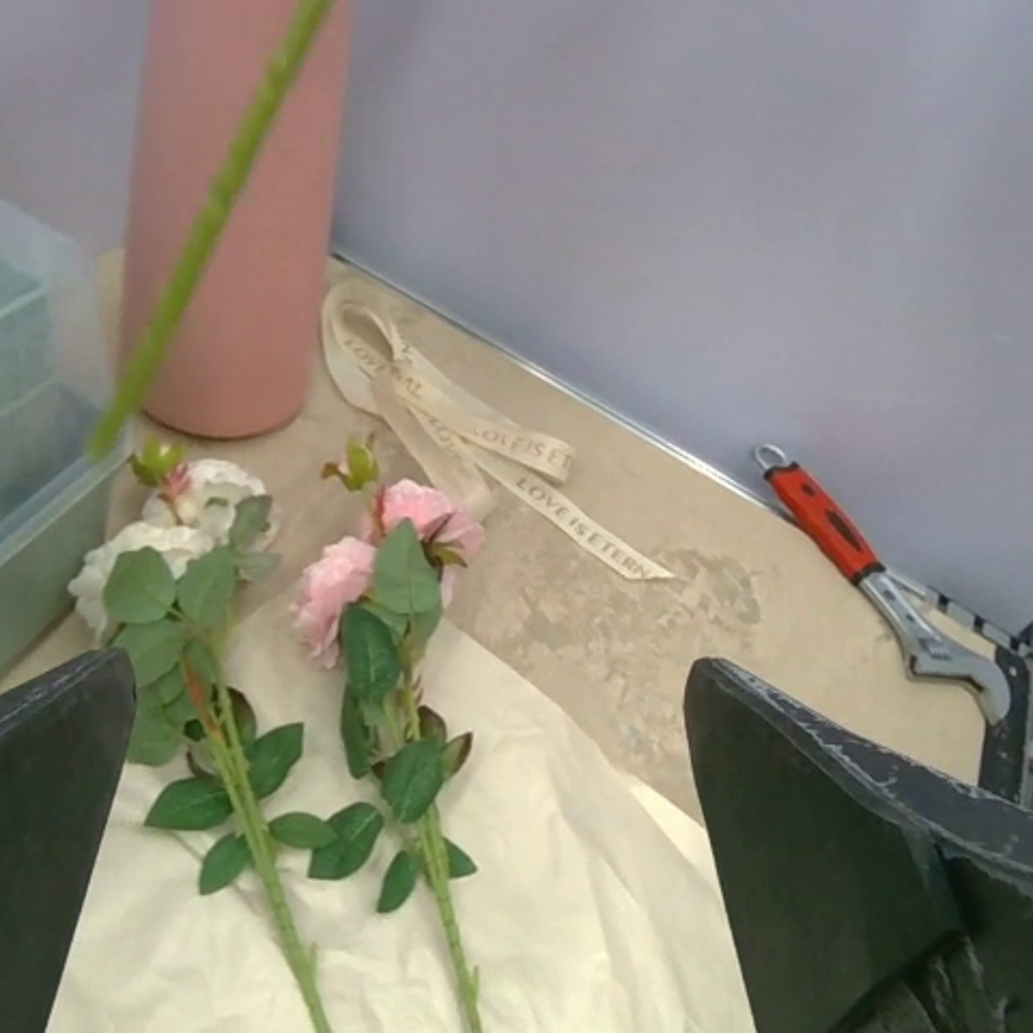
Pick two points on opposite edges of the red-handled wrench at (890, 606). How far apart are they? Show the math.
Physical size: about 23.1 cm
Edge pixels: (764, 477), (1002, 720)
Size in the image = sqrt((1002 - 764)^2 + (720 - 477)^2) = 340 px
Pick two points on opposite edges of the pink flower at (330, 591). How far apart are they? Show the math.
Physical size: about 6.2 cm
Edge pixels: (308, 644), (354, 538)
Size in the image = sqrt((354 - 308)^2 + (644 - 538)^2) = 116 px
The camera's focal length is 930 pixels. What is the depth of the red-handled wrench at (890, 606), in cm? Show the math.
Distance from the camera = focal length * physical size / size in the image = 930 * 23.1 / 340 = 63.2 cm
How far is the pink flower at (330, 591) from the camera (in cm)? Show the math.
Distance from the camera = focal length * physical size / size in the image = 930 * 6.2 / 116 = 49.7 cm
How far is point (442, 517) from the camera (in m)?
0.514
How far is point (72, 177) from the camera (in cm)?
62.6
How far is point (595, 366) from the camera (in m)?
0.772
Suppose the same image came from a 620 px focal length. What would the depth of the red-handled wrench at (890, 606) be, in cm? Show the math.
Distance from the camera = focal length * physical size / size in the image = 620 * 23.1 / 340 = 42.1 cm
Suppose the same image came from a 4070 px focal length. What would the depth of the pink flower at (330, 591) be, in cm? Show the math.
Distance from the camera = focal length * physical size / size in the image = 4070 * 6.2 / 116 = 217.5 cm
